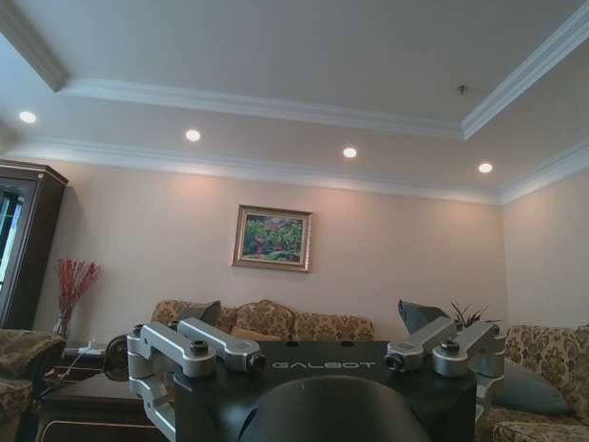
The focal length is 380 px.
Need to know how much deeper the surface at column 460, row 253 is than the surface at column 450, row 121. I need it in m.
Answer:
About 0.83 m
From this vantage point, how far off is the surface at column 267, row 247 in m?
Answer:
About 3.92 m
Can you tell how far the surface at column 90, row 169 is from the camera in m?
Answer:
About 3.93 m
Find the distance between the surface at column 467, row 110 and the camera. I need it in m.
Answer:
About 3.11 m
Let me know whether the surface at column 146, row 60 is farther from the camera than 1.8 m.
Answer:
Yep
depth of the surface at column 320, row 311
I need it in m.
Answer:
About 3.80 m
